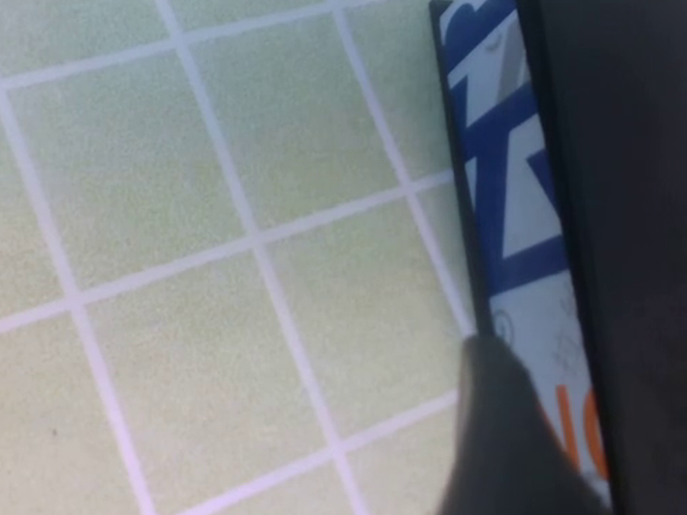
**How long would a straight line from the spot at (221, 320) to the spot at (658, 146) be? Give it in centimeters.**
Around 9.0cm

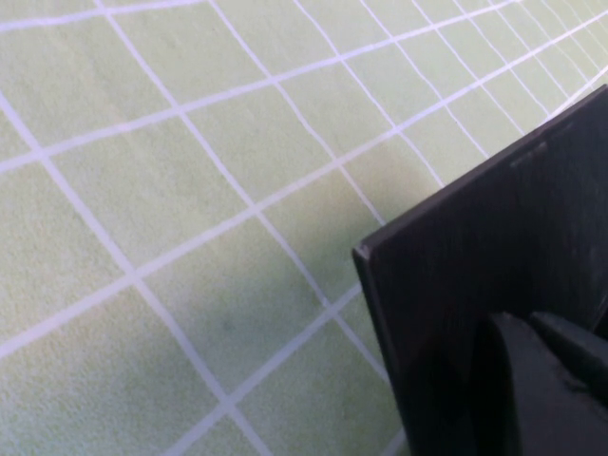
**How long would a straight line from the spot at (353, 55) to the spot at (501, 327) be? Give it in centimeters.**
Around 17.9cm

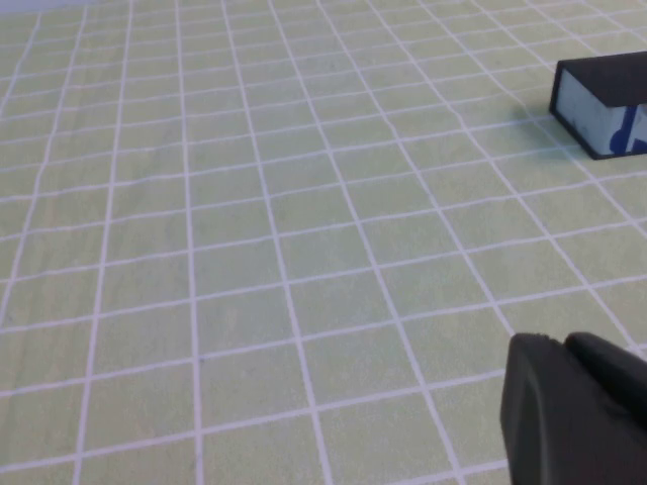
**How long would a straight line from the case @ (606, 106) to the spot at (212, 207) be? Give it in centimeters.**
Around 23.5cm

